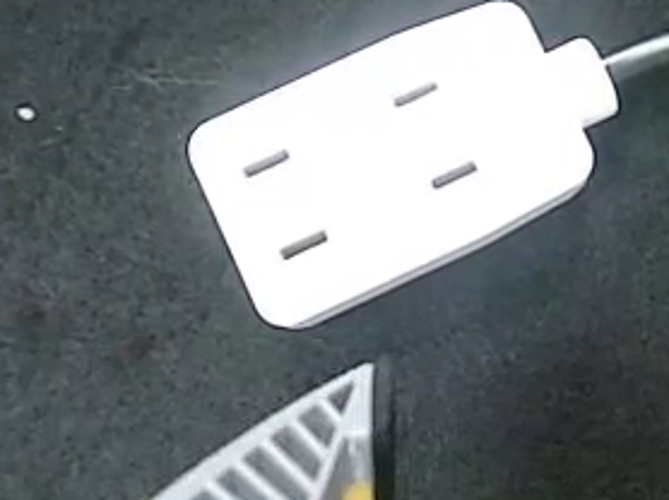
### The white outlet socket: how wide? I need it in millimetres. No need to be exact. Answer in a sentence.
Measured across, the white outlet socket comes to 31mm.

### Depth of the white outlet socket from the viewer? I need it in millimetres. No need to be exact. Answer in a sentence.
Seen from the camera, the white outlet socket lies at a depth of 143mm.

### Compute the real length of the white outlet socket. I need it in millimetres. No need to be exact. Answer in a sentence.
From one end to the other, the white outlet socket is roughly 57mm.

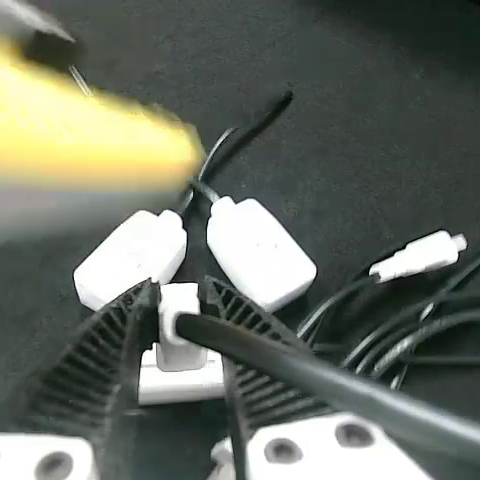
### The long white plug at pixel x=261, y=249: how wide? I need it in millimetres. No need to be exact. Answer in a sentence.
Measured across, the long white plug at pixel x=261, y=249 comes to 34mm.

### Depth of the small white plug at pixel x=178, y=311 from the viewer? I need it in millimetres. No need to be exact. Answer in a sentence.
Seen from the camera, the small white plug at pixel x=178, y=311 lies at a depth of 120mm.

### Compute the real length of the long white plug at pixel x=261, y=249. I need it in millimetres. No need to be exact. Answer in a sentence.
From one end to the other, the long white plug at pixel x=261, y=249 is roughly 58mm.

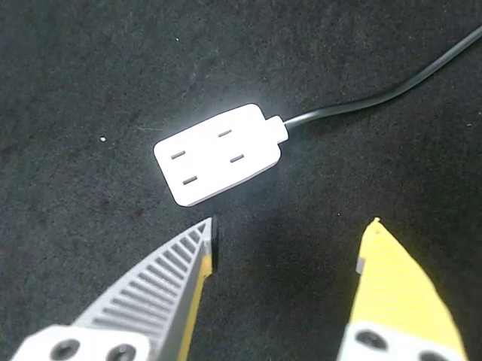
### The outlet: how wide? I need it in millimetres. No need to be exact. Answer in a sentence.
Measured across, the outlet comes to 31mm.

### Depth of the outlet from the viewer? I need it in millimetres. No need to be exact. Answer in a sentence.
Seen from the camera, the outlet lies at a depth of 143mm.

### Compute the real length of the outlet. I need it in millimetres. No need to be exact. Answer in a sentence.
From one end to the other, the outlet is roughly 57mm.

